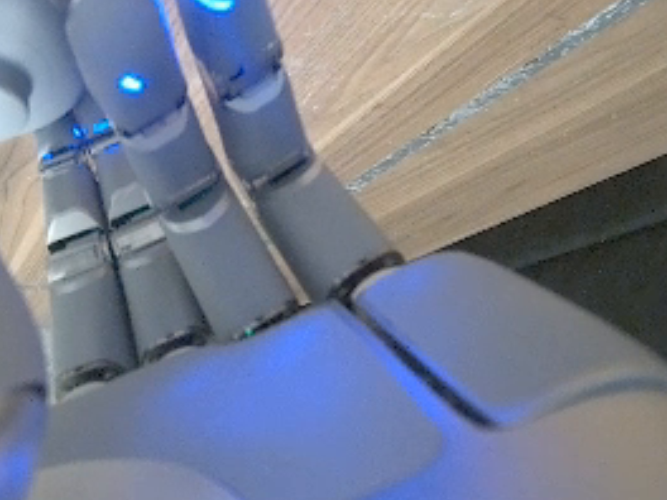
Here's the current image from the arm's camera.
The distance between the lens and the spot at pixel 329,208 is 0.110 m.
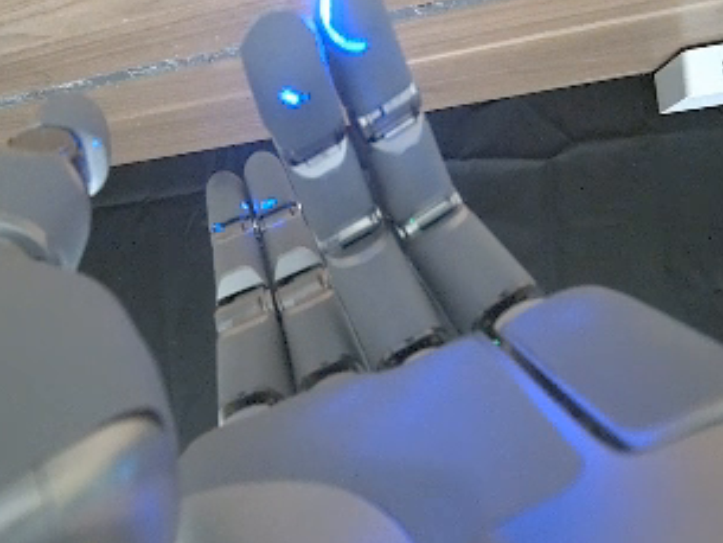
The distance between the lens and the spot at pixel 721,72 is 0.533 m.
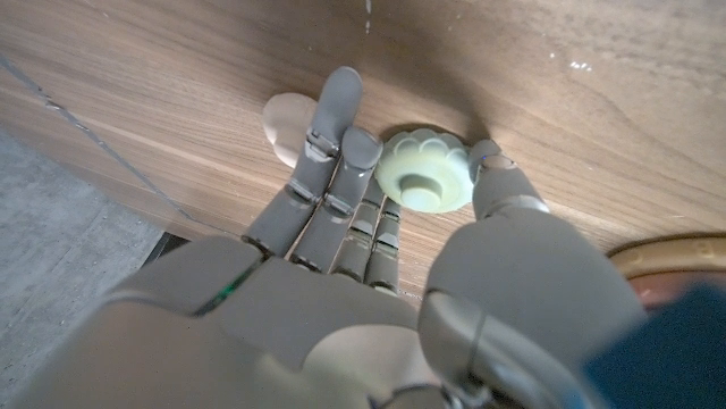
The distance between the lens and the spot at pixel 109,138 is 0.287 m.
